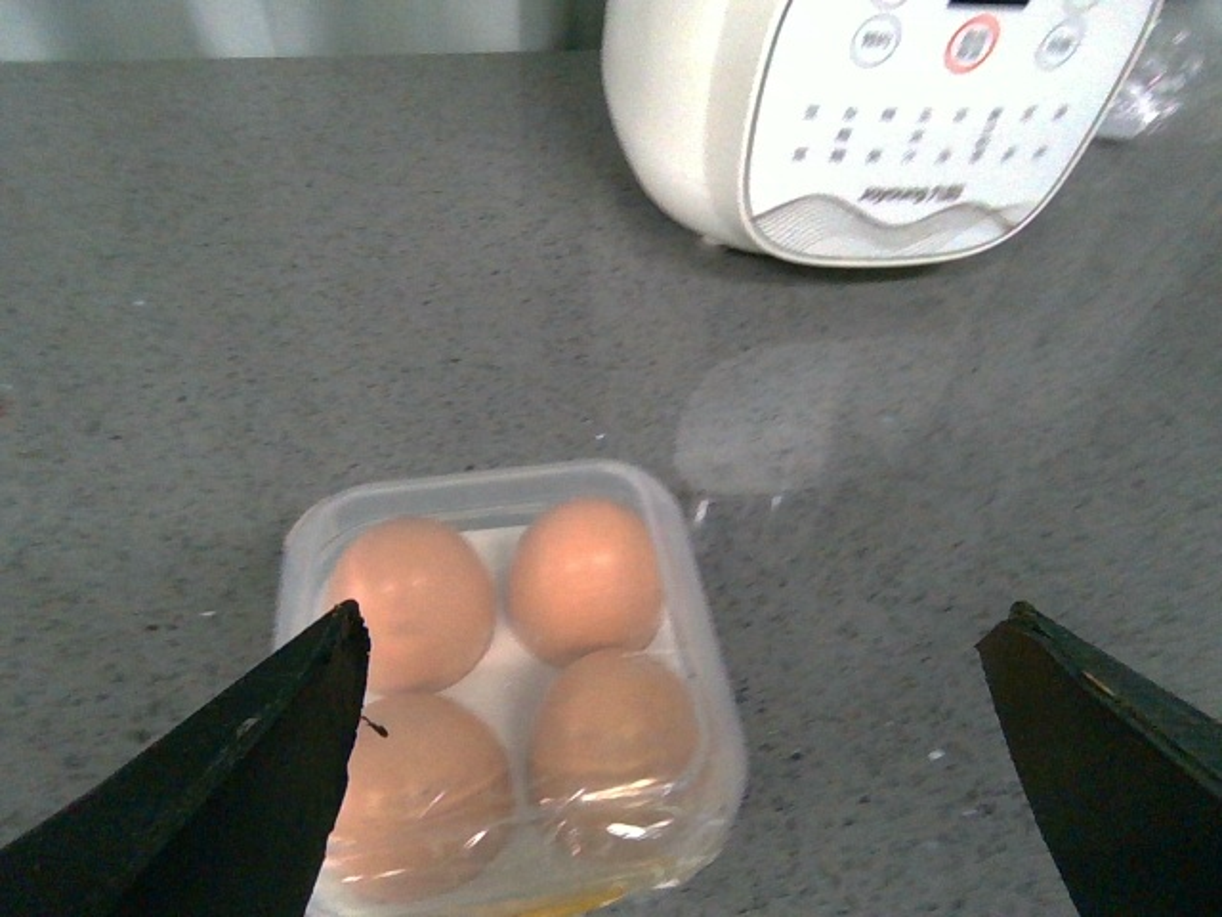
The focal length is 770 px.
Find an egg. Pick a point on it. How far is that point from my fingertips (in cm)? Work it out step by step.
Where the fingertips would meet: pixel (676, 631), depth: about 10.2 cm
Egg: pixel (583, 591), depth: about 17.8 cm
Ahead = object depth - fingertip depth = 17.8 - 10.2 = 7.6 cm
Right of the fingertips: about -1.5 cm
Down from the fingertips: about 0.7 cm
Straight-line distance = sqrt(ahead^2 + right^2 + down^2) = sqrt(7.6^2 + (-1.5)^2 + 0.7^2) = 7.8 cm
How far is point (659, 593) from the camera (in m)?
0.180
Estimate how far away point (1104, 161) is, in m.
0.466
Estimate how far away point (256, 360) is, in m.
0.294
